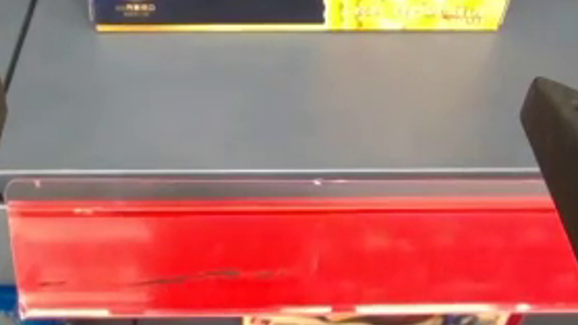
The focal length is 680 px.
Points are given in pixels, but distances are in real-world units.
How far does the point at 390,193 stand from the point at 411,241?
0.060ft

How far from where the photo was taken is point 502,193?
0.23m

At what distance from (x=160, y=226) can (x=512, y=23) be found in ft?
0.58

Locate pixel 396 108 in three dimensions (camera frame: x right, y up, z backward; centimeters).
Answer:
(3.9, 2.0, -25.5)

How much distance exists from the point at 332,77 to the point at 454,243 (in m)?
0.08

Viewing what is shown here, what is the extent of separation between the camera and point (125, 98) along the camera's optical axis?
24.6 cm

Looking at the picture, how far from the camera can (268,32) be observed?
281 millimetres

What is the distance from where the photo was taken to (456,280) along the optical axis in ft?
0.80

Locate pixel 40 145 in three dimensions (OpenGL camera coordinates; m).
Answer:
(-0.085, 0.005, -0.225)

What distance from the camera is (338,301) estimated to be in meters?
0.24

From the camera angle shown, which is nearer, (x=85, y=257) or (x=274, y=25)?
(x=85, y=257)

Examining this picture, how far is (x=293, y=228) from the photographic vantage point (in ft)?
0.74

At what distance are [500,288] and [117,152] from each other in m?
0.14

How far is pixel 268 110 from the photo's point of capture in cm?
24.8

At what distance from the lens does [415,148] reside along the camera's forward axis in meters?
0.24

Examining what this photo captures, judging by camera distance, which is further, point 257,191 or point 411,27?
point 411,27

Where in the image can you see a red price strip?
[289,253]
